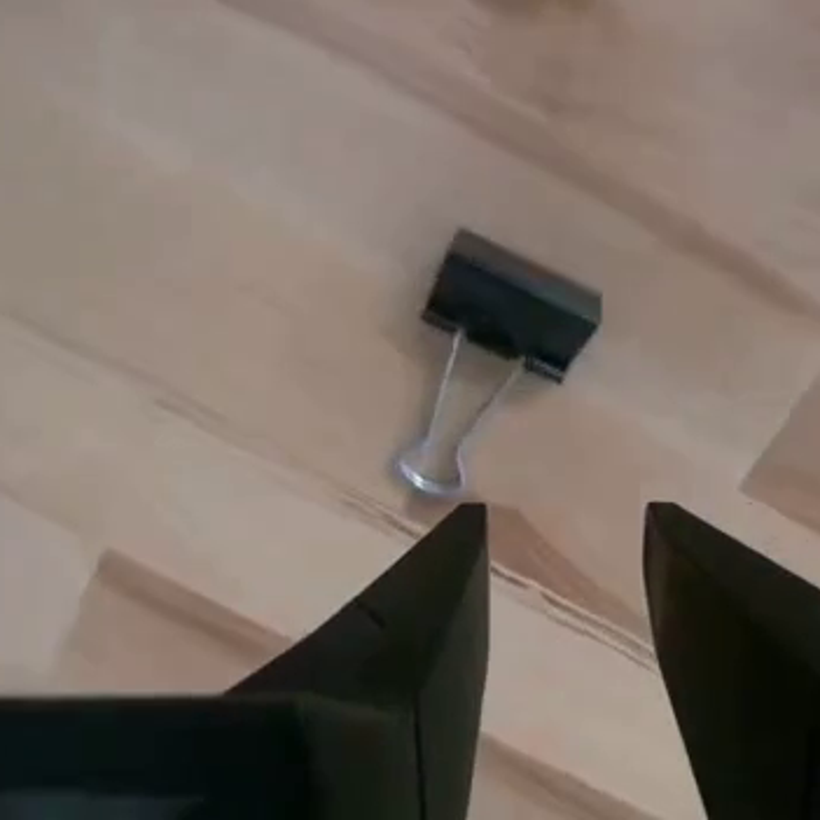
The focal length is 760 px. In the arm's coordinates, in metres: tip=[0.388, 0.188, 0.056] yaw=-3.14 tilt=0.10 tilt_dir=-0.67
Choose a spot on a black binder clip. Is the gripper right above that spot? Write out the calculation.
Black binder clip: at (515, 307)
Going straight down, the gripper lands at: (575, 415)
Error right in the picture ≈ -0.013 m
Error up in the picture ≈ 0.023 m
Picture right, in the arm's axes = (cos(yaw), sin(yaw)) = (cos(-3.14), sin(-3.14)) = (-1.000, -0.002)
Picture up, in the arm's axes = (-sin(yaw), cos(yaw)) = (0.002, -1.000)
Move = error right × picture right + error up × picture up = -0.013 × (-1.000, -0.002) + 0.023 × (0.002, -1.000) = (0.013, -0.023) m
Goal = tip + move = (0.388, 0.188) + (0.013, -0.023) = (0.401, 0.165) m
Length of the move = √(0.013² + (-0.023)²) = 0.026 m
Lined up (within 0.02 m)? 0.026 ≥ 0.02, so no
